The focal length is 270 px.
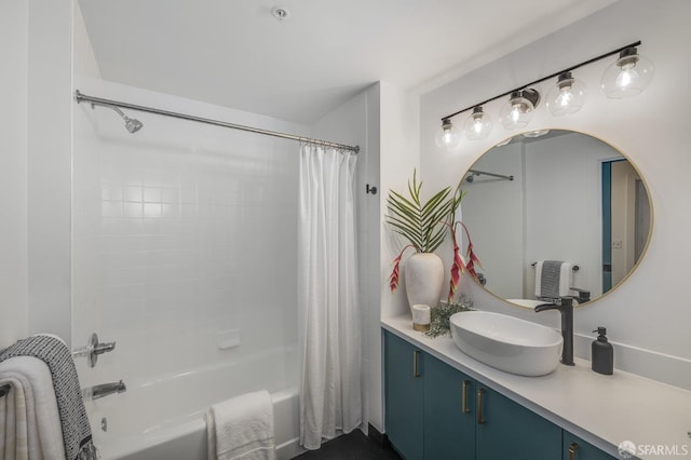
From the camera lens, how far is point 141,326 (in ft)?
6.50

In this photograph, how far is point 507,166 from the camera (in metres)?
1.53

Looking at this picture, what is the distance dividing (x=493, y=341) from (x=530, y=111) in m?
1.15

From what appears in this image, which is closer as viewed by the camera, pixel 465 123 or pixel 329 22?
pixel 329 22

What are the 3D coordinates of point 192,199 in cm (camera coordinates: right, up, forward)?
(-122, 24, 216)

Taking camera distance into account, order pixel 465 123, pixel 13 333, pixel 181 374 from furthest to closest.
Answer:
pixel 181 374, pixel 465 123, pixel 13 333

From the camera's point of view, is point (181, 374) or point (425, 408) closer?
point (425, 408)

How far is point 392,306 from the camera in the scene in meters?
1.83

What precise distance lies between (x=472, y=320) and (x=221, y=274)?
191 centimetres

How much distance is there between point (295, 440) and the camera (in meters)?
1.70

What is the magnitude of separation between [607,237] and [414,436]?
1.38 meters

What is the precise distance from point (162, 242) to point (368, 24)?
1997mm

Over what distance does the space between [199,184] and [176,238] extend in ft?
1.50

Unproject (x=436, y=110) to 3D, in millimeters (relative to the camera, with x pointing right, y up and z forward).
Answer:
(630, 824, 1872)

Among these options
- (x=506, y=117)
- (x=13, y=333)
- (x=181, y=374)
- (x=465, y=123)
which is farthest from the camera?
(x=181, y=374)

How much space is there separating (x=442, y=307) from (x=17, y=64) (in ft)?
7.26

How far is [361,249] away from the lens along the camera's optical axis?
1.94 meters

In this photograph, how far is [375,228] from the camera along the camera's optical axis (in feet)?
5.96

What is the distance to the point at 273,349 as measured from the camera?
248cm

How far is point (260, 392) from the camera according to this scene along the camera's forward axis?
1606mm

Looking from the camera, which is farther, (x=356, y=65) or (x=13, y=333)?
(x=356, y=65)

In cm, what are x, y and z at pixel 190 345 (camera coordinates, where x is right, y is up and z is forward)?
(-123, -92, 216)

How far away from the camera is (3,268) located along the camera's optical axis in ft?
2.89
